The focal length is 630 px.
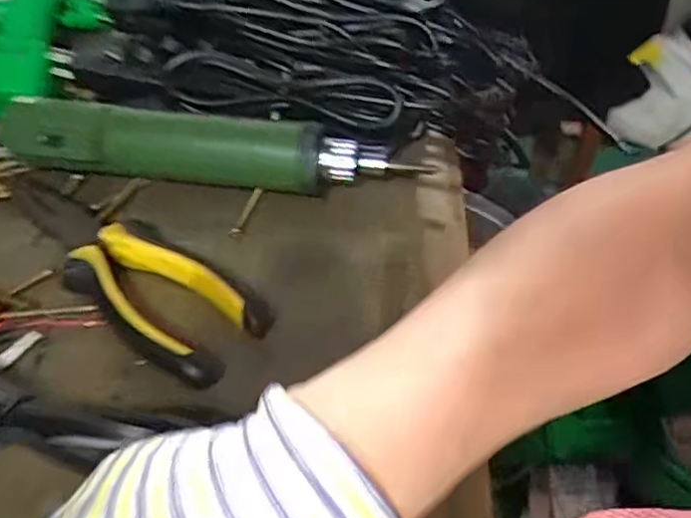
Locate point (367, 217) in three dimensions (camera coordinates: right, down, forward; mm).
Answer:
(13, -24, 368)

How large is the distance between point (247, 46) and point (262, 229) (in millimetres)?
148

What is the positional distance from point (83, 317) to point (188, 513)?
6.97 inches

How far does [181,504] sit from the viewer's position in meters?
0.171

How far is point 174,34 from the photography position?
1.481 feet

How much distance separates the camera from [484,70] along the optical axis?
1.524 ft

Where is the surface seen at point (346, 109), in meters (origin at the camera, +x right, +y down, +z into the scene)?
(0.001, -0.093, 0.391)

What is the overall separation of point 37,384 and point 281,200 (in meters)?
0.160

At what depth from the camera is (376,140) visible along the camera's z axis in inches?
15.89

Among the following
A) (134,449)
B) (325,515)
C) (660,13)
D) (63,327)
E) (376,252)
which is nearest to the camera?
(325,515)

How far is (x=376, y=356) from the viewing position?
21.1 cm

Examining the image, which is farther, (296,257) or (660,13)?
(660,13)

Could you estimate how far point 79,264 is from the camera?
0.318 m

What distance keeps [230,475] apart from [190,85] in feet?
0.975

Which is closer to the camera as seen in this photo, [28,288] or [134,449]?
[134,449]

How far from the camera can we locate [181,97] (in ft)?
1.345

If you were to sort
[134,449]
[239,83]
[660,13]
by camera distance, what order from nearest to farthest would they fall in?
[134,449] → [239,83] → [660,13]

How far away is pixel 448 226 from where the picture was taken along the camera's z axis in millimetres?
364

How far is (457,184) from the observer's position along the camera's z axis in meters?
0.390

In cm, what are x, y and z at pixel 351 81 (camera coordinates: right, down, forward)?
(0.4, -10.9, 38.8)

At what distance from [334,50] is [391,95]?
6.9 cm

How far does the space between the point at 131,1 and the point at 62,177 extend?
14.3 cm

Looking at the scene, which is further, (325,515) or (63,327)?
(63,327)
